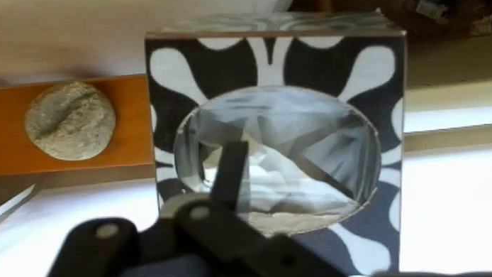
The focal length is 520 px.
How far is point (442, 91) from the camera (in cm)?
56.4
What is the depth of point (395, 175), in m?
0.22
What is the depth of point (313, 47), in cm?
21.1
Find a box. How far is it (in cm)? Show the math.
Position in the image: (283, 80)
Edge pixels: (154, 144), (401, 144)
Apparent size = 401 - 154 = 247 px
True size ≈ 10.7 cm
Distance = focal length · true size / apparent size = 520 · 10.7 / 247 = 22.5 cm
